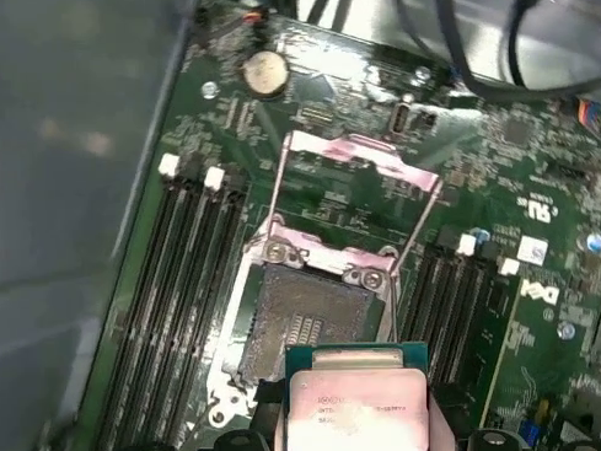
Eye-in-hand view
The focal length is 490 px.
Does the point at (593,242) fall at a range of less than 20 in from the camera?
Yes.
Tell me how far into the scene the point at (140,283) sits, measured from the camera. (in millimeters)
232 mm.
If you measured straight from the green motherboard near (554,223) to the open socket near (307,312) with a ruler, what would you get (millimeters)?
128 mm.
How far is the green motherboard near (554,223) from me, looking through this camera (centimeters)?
23.0 cm.
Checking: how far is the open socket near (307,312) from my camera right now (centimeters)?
22.9 cm.
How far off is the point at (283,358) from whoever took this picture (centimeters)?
22.8 cm.
